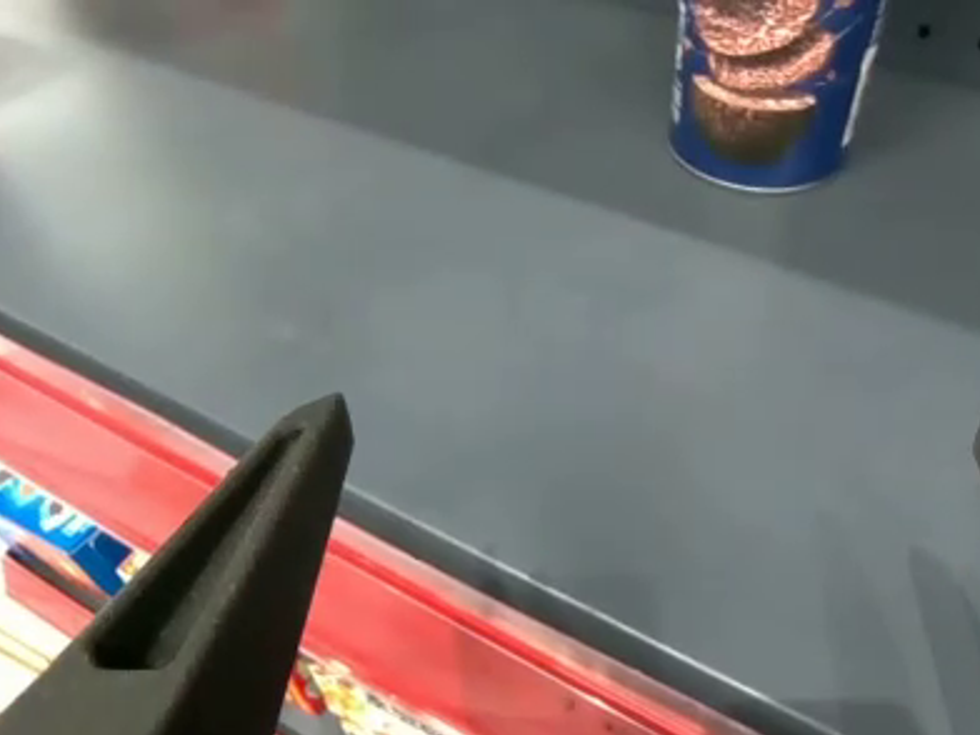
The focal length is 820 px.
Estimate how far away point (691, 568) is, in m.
0.200
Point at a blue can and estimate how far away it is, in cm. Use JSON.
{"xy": [773, 53], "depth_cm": 27.3}
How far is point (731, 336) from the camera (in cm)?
25.5
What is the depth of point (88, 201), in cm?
30.1
